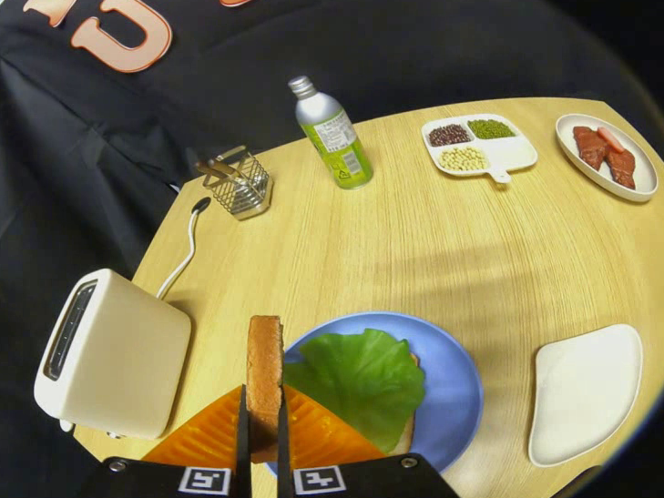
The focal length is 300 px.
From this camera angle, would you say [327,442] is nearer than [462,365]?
Yes

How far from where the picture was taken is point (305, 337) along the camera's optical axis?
0.29m

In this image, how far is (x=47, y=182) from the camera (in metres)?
0.60

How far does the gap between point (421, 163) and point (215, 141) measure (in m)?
0.67

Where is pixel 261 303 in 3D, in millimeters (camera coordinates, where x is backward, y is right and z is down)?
(-379, -91, 83)

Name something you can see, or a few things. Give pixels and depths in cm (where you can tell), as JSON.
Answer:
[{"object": "round wooden table", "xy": [402, 238], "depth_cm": 36.0}, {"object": "empty white tray", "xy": [584, 393]}, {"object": "lettuce leaf", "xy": [356, 377], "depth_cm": 24.2}, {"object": "blue plate", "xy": [456, 384], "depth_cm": 21.3}, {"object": "green-labelled metal bottle", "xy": [331, 137], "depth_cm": 36.7}, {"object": "wire basket", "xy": [240, 184]}]

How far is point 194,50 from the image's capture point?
505 mm

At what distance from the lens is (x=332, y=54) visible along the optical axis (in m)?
0.50

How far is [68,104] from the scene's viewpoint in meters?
0.59

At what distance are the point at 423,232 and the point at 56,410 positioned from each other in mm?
473

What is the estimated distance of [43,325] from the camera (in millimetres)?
521

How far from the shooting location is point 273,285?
0.39 m

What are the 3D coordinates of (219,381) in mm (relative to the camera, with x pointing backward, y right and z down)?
(-316, -131, 188)

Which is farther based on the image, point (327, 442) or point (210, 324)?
point (210, 324)

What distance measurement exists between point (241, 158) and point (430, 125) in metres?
0.33

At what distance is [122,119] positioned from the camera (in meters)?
0.71

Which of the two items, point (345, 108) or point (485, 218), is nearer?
point (485, 218)

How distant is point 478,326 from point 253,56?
70.3cm
